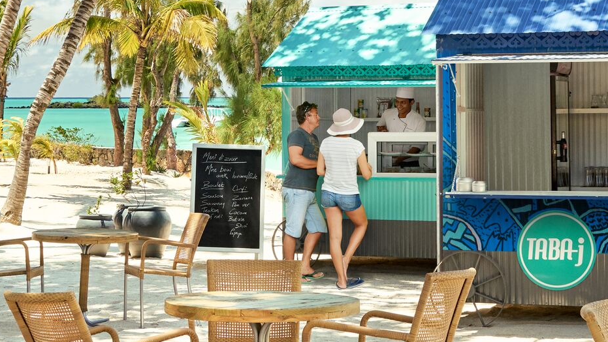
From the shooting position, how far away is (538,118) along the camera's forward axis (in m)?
8.98

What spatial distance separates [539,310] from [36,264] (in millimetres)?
4730

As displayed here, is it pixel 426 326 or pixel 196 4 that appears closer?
pixel 426 326

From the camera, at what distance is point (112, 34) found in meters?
20.8

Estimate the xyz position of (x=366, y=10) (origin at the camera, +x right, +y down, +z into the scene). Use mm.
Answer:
(617, -1578, 11466)

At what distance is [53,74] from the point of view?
14362 millimetres

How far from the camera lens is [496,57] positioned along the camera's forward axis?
7964mm

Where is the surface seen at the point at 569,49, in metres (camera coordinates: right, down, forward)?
(1.80, -0.82, 7.82)

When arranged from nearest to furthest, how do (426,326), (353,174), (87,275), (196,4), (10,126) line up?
(426,326) < (87,275) < (353,174) < (196,4) < (10,126)

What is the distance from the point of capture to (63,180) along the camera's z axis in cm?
2305

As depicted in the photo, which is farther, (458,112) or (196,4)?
(196,4)

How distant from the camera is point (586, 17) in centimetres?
791

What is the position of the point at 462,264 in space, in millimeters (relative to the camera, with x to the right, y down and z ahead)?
(1113, 650, 8242)

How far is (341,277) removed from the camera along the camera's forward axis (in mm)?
10017

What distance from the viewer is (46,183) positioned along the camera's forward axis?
2199 cm

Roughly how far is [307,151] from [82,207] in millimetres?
7179

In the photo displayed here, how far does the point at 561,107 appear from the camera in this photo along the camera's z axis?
9538 mm

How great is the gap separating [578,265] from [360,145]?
252 cm

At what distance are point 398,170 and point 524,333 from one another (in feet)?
10.6

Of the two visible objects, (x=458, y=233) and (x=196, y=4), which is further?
(x=196, y=4)

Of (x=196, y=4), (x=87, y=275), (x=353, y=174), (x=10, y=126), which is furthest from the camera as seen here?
(x=10, y=126)

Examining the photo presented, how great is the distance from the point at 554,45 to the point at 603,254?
4.76 feet

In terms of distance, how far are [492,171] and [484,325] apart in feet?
4.61
